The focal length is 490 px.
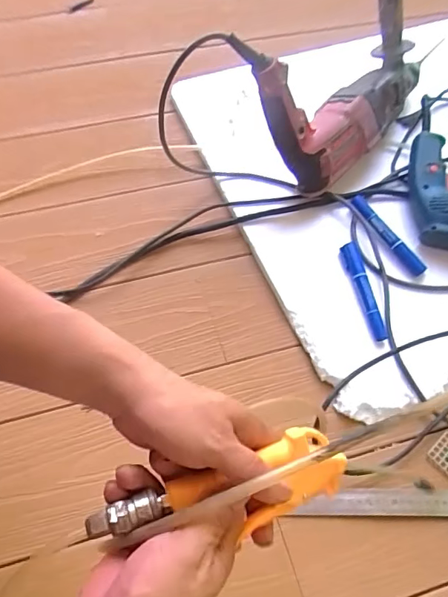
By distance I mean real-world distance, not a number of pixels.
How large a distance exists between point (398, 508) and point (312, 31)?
3.108 ft

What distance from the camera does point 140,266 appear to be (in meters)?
0.701

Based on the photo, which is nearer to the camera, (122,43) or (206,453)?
(206,453)

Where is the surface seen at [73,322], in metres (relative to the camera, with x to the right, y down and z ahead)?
(-0.106, 0.017, 0.338)

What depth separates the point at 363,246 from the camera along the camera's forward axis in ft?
2.418

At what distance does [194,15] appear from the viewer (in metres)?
1.022

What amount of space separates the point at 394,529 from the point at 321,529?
0.085 metres

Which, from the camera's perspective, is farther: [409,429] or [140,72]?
[140,72]

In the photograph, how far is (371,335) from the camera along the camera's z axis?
660mm

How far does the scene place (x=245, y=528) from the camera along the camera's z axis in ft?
1.204

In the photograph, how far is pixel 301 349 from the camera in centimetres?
66.4

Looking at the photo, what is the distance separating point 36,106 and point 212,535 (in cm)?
77.4

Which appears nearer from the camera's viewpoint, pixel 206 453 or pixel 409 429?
pixel 206 453

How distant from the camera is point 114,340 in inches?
13.38

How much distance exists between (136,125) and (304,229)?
343 mm

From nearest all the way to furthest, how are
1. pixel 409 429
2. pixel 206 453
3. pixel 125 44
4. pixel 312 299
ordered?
pixel 206 453 < pixel 409 429 < pixel 312 299 < pixel 125 44

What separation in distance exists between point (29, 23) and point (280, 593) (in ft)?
3.372

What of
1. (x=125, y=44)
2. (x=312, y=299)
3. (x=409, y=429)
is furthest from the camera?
(x=125, y=44)

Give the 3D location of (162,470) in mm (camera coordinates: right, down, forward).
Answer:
(-44, 122, 343)

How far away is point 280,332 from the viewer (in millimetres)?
672

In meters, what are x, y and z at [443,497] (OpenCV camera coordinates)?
(0.259, 0.236, 0.586)

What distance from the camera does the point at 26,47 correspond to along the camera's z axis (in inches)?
35.35

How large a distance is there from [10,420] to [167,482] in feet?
1.061
